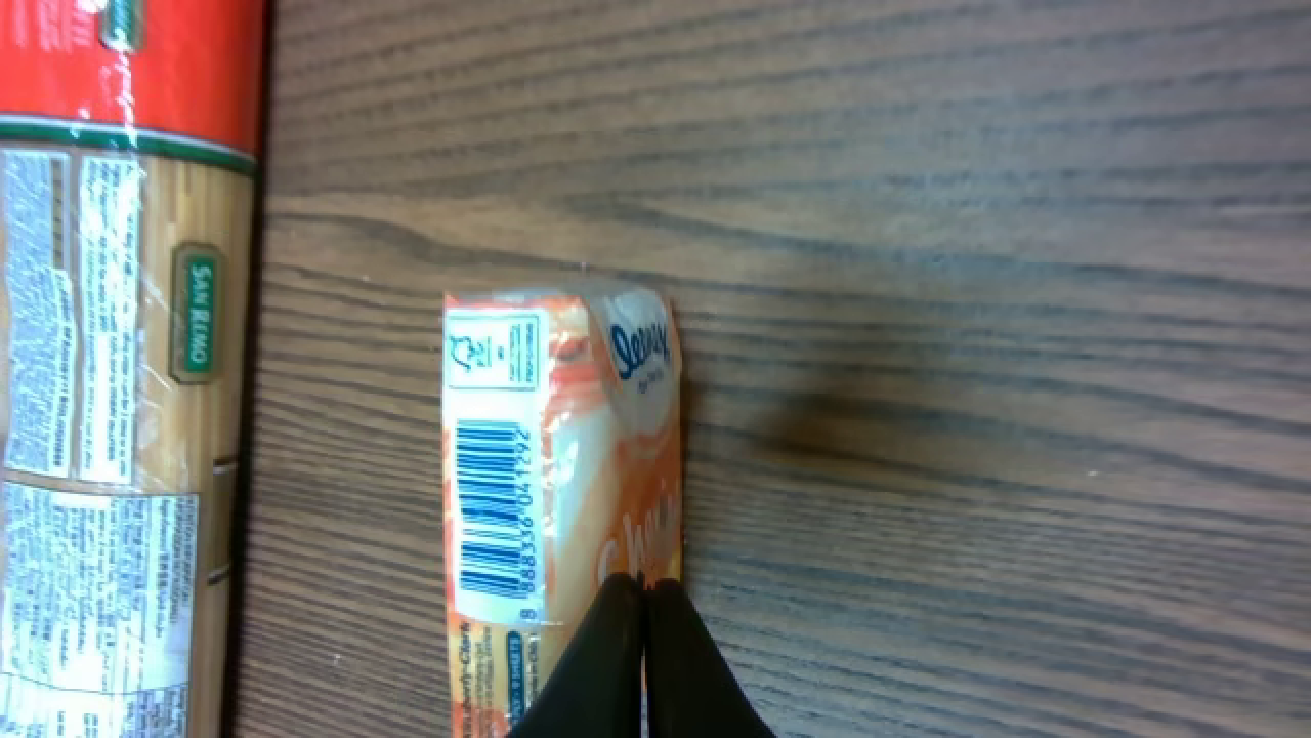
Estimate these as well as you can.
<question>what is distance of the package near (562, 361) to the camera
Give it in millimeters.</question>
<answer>92 mm.</answer>
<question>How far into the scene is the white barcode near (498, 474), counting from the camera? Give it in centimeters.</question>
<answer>9 cm.</answer>
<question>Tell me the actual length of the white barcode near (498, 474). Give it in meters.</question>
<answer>0.03 m.</answer>
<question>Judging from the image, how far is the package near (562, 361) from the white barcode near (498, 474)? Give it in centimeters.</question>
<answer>2 cm.</answer>
